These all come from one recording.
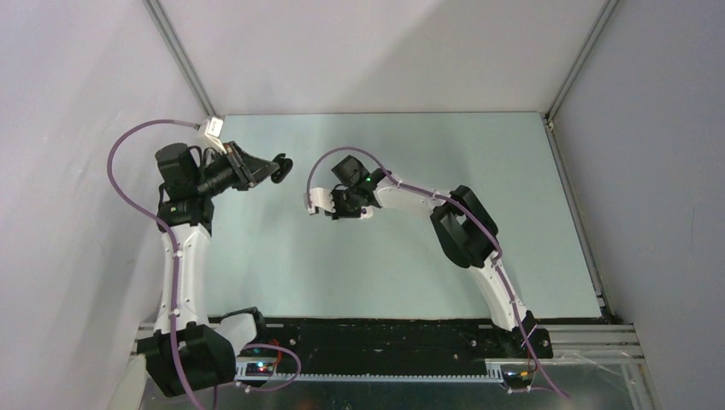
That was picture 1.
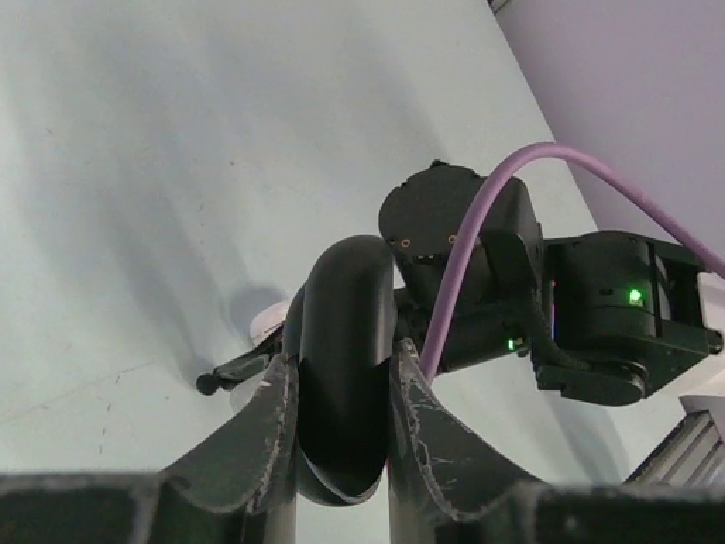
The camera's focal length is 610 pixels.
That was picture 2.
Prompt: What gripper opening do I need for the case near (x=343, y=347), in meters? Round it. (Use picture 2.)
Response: ~0.02 m

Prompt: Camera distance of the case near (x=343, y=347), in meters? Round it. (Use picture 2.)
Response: ~0.14 m

